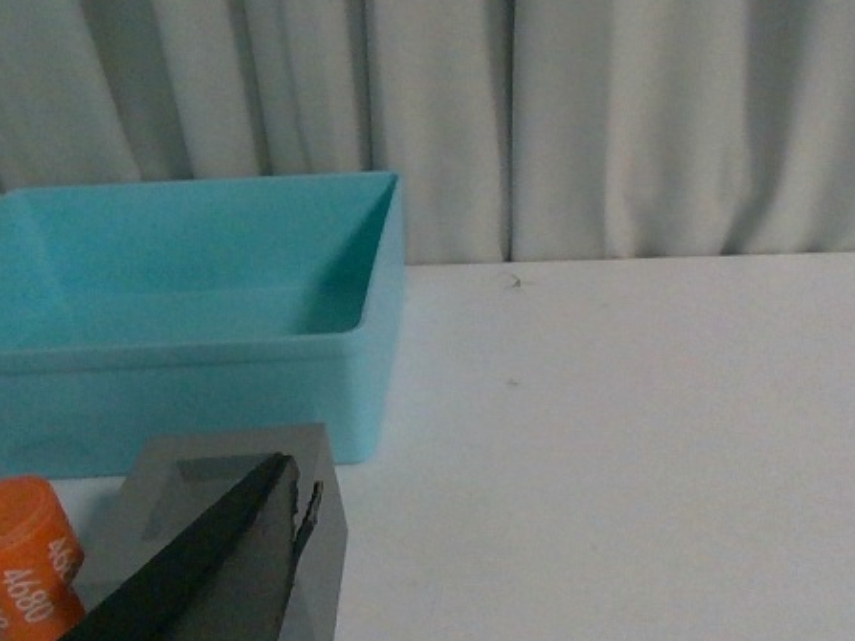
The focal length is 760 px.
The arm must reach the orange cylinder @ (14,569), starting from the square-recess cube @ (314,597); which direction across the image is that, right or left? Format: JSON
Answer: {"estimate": "left"}
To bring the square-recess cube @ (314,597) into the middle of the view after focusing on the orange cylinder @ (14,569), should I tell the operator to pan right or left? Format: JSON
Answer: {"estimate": "right"}
